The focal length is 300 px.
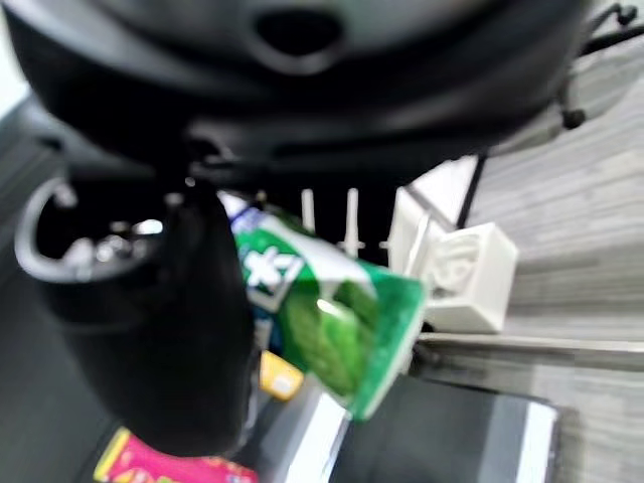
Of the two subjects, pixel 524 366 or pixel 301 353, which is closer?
pixel 301 353

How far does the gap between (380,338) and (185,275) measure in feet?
0.16

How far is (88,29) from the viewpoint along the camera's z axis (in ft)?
0.14

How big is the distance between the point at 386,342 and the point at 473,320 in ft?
3.00

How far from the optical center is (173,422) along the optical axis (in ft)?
0.26

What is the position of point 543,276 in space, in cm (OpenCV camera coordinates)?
(64.1, 7.1, 87.1)

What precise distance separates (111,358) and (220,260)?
1.18 inches

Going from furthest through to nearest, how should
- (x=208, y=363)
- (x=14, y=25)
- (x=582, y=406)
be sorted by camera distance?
(x=582, y=406), (x=208, y=363), (x=14, y=25)

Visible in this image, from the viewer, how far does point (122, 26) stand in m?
0.04

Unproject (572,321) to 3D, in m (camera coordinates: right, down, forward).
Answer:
(0.646, 0.181, 0.778)

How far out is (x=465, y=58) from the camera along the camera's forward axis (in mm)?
50

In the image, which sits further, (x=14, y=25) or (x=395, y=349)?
(x=395, y=349)

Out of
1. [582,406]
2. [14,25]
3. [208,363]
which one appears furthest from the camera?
[582,406]

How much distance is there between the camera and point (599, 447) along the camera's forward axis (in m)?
0.59

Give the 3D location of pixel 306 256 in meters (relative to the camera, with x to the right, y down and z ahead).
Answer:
(-0.004, 0.001, 0.083)

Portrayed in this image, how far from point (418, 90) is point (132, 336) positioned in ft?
0.23

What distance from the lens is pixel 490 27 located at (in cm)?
4.7

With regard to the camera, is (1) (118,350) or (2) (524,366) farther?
(2) (524,366)

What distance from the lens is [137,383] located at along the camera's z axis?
68 millimetres

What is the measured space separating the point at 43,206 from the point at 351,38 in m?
0.07

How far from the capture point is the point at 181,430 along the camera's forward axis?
7.9 centimetres

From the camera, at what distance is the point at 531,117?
6.1cm

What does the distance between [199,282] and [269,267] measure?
0.02 meters
